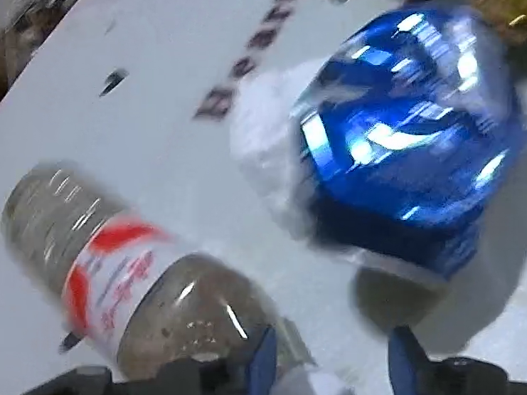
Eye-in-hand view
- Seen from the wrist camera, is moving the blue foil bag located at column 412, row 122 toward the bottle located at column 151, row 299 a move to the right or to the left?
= left
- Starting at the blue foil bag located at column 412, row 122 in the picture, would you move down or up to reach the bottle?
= down
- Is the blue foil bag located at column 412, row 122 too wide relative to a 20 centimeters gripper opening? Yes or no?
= No.
